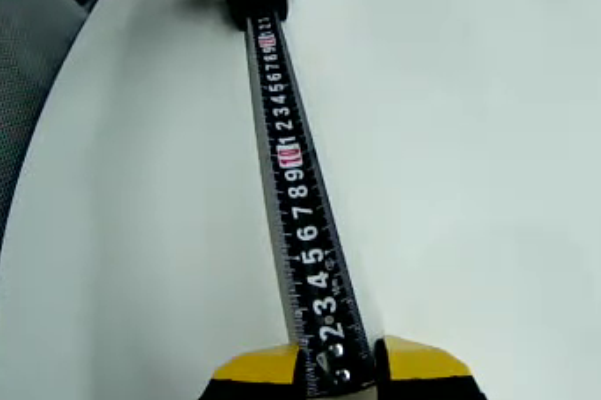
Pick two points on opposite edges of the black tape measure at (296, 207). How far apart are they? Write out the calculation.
Physical size ~ 2.4 cm
Endpoints: (270, 214), (328, 199)
Size in pixels = sqrt((328 - 270)**2 + (214 - 199)**2) = 60 px
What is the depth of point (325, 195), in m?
0.152
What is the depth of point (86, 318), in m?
0.136
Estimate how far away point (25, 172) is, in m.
0.194
